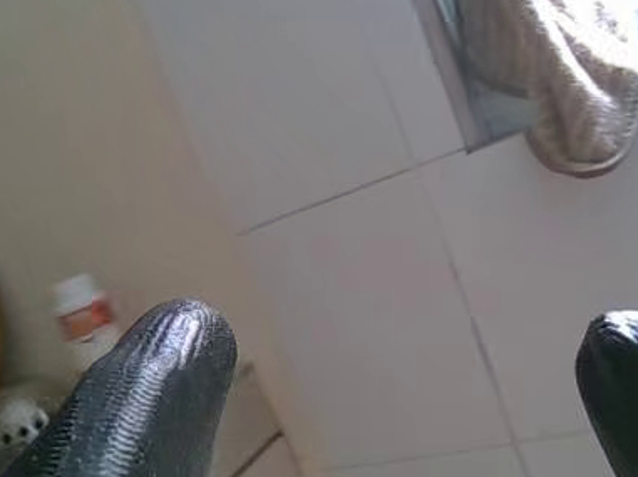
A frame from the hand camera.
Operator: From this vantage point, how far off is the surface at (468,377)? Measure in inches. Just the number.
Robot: 22.5
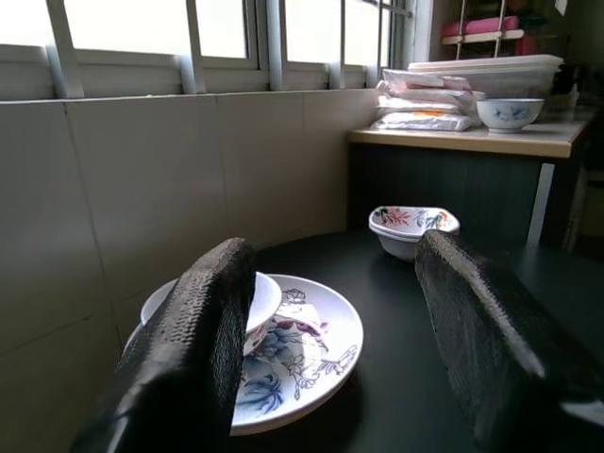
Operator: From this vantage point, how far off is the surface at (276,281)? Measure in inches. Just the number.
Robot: 17.2
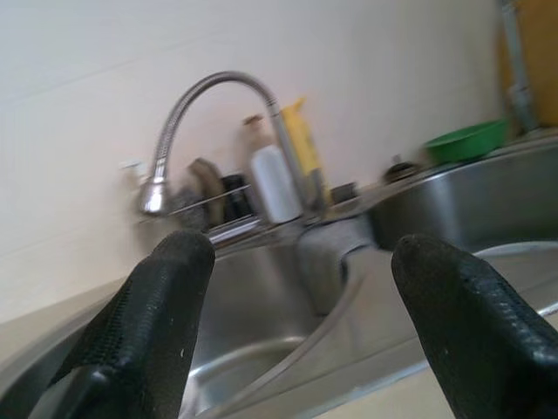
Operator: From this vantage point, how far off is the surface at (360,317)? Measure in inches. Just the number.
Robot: 10.2
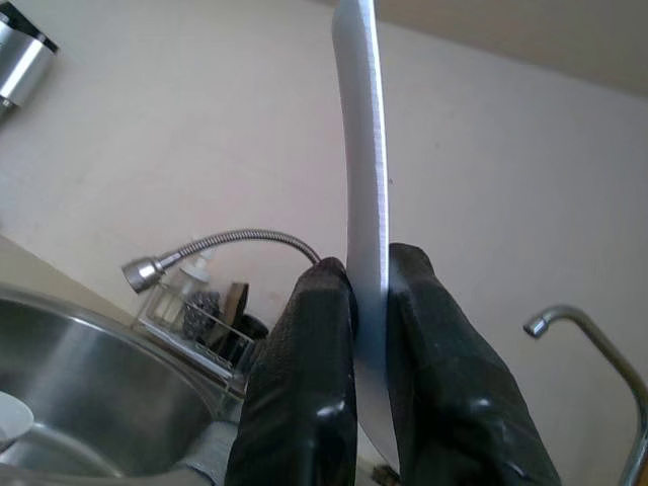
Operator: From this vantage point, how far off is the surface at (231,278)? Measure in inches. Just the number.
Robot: 29.3
